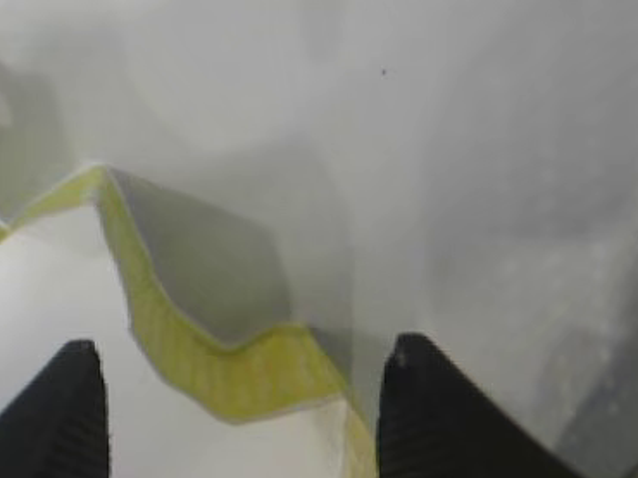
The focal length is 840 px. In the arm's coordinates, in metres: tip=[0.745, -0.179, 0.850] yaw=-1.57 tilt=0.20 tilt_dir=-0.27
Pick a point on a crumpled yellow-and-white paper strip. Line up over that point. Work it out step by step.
Crumpled yellow-and-white paper strip: pixel (231, 380)
Going straight down, the gripper lands at: (220, 251)
Offset right in the image ≈ 0.001 m
Offset up in the image ≈ -0.017 m
Image right, in the arm's axes = (cos(yaw), sin(yaw)) = (cos(-1.57), sin(-1.57)) = (0.001, -1.000)
Image up, in the arm's axes = (-sin(yaw), cos(yaw)) = (1.000, 0.001)
Move = offset right · image right + offset up · image up = 0.001 · (0.001, -1.000) + (-0.017) · (1.000, 0.001) = (-0.017, -0.001) m
Goal = tip + move = (0.745, -0.179) + (-0.017, -0.001) = (0.728, -0.180) m
Length of the move = √((-0.017)² + (-0.001)²) = 0.017 m
Already lined up (within 0.02 m)? 0.017 < 0.02, so yes
